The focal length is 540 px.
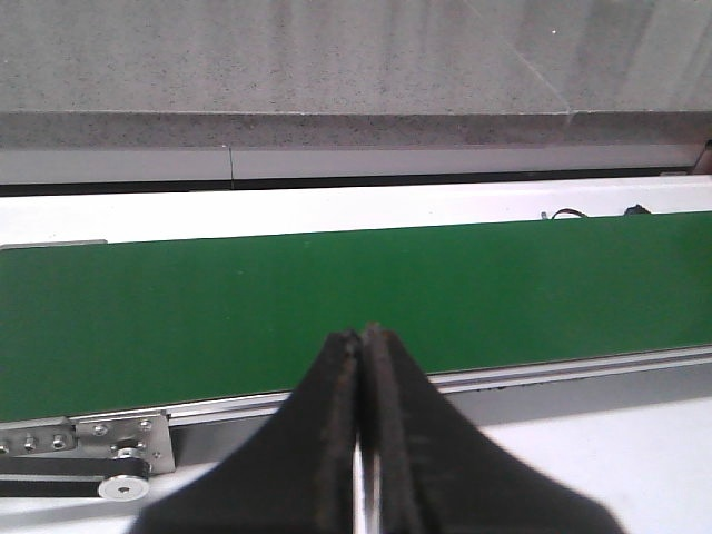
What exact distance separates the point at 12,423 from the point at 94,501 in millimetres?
78

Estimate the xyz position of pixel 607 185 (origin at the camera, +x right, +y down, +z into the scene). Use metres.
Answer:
(0.308, -0.070, 0.675)

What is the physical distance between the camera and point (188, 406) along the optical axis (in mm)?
325

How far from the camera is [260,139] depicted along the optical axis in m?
0.561

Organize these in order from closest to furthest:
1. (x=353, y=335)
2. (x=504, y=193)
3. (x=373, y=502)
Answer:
(x=373, y=502)
(x=353, y=335)
(x=504, y=193)

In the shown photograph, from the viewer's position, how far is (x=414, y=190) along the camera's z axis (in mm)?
632

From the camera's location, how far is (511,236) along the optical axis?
1.544 feet

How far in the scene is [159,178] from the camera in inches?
23.03

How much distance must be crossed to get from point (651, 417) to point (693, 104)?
418 mm

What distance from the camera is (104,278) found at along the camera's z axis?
1.287 feet

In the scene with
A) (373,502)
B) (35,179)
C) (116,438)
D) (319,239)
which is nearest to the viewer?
(373,502)

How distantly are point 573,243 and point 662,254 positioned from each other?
0.074 meters

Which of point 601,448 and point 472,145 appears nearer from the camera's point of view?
point 601,448

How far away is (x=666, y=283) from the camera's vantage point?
43.8 cm

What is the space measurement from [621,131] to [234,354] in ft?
1.713

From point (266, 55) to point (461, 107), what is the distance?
9.46 inches

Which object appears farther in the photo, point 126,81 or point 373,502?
point 126,81

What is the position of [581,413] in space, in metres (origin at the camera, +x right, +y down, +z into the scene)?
(0.173, 0.132, 0.423)

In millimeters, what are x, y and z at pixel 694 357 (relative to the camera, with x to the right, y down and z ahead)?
(243, 83, 397)

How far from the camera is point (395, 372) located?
94 mm

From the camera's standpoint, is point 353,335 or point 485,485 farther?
point 353,335

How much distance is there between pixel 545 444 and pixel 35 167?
531mm

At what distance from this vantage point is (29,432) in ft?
0.994
